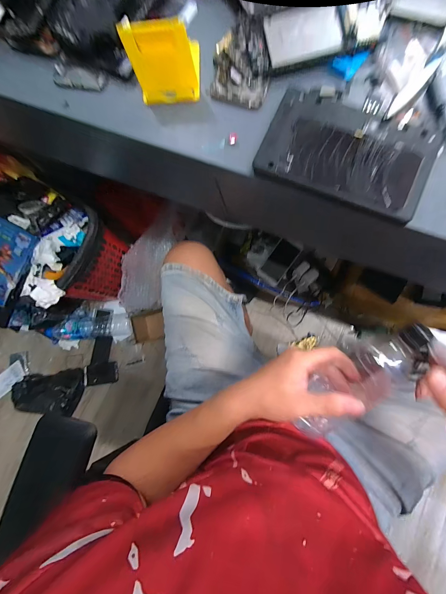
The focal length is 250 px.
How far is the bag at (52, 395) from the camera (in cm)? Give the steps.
Opposite edges: (11, 390), (84, 390)
True size ~ 28.2 cm
Apparent size = 84 - 11 = 73 px
Distance = focal length * true size / apparent size = 250 * 28.2 / 73 = 96.6 cm
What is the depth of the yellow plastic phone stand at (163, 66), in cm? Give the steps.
Opposite edges: (158, 19), (158, 104)
True size ~ 9.9 cm
Apparent size = 104 - 19 = 85 px
Distance = focal length * true size / apparent size = 250 * 9.9 / 85 = 29.1 cm
